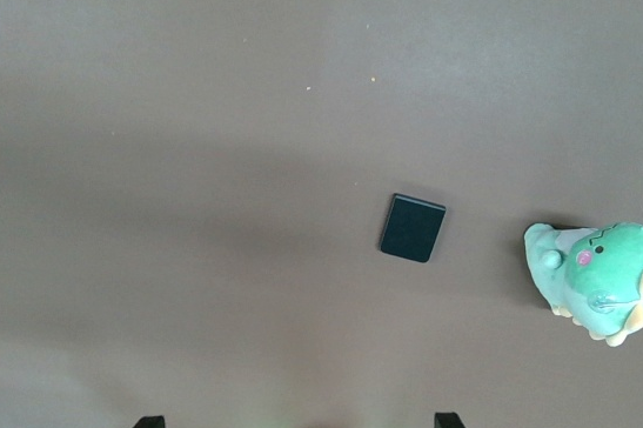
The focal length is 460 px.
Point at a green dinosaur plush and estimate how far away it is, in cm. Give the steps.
Location: (602, 278)
Edges: (599, 228), (601, 340)
Size in the image = √((601 - 599)² + (340 - 228)²) = 112 px
Actual size ≈ 12.5 cm
Distance = focal length × actual size / size in the image = 460 × 12.5 / 112 = 51.3 cm
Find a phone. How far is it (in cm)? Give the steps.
Location: (413, 227)
Edges: (403, 257), (419, 199)
Size in the image = √((419 - 403)² + (257 - 199)²) = 60 px
Actual size ≈ 8.4 cm
Distance = focal length × actual size / size in the image = 460 × 8.4 / 60 = 64.4 cm
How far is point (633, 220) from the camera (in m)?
0.61
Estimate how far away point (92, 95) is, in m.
0.60
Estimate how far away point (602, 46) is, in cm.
54.3
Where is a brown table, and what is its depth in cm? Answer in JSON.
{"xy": [187, 149], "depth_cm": 62.1}
